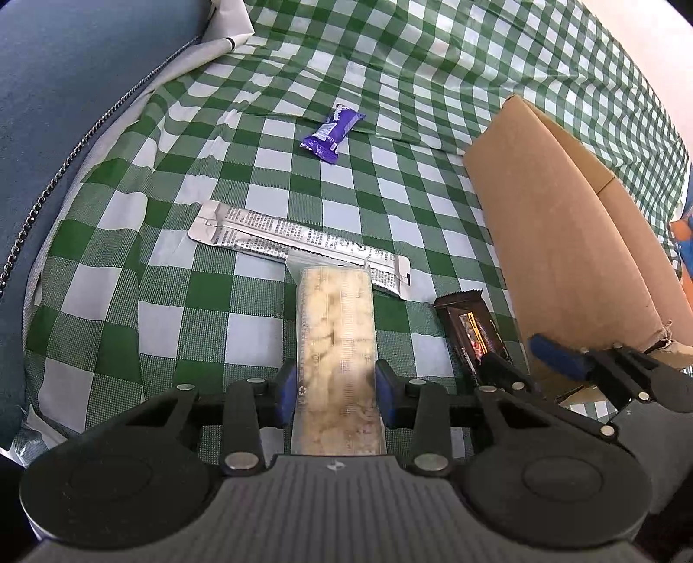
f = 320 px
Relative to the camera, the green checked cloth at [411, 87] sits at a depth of 483mm.
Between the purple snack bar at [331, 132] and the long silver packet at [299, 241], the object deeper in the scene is the purple snack bar.
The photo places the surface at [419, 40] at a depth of 421mm.
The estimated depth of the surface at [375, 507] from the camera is 48mm.
